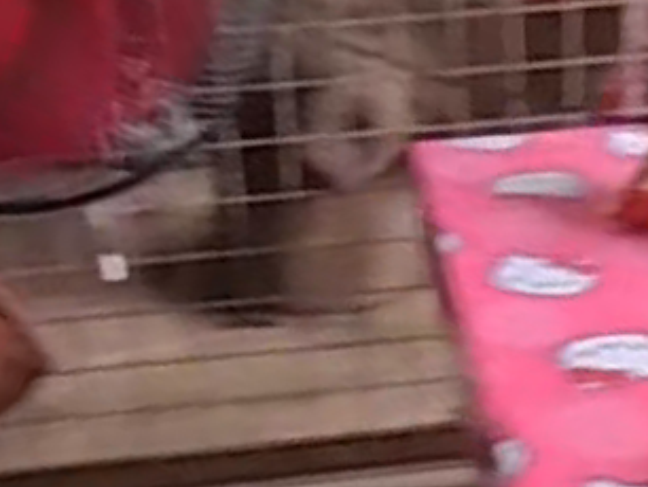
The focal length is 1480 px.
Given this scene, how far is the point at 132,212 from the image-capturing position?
141.8 centimetres

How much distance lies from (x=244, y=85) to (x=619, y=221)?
0.381m

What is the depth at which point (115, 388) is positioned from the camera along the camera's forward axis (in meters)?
1.513

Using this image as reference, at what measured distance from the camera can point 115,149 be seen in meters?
1.391

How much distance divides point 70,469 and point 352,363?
0.314 metres

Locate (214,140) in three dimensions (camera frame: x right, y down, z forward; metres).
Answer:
(-0.101, -0.096, 1.392)

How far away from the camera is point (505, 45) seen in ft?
4.649

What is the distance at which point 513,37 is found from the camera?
1.417 metres

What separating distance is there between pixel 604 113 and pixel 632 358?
0.510 metres

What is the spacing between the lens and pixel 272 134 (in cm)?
141.3

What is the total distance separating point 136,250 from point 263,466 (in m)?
0.312

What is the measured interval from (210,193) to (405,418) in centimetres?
37.1

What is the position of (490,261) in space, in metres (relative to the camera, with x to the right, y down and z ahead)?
(0.128, 0.014, 1.136)

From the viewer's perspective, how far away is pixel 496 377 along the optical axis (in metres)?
0.972

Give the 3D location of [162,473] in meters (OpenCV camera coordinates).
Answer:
(-0.171, 0.244, 1.601)

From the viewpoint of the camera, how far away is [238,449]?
1614 millimetres

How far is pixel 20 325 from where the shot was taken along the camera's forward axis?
144.0cm
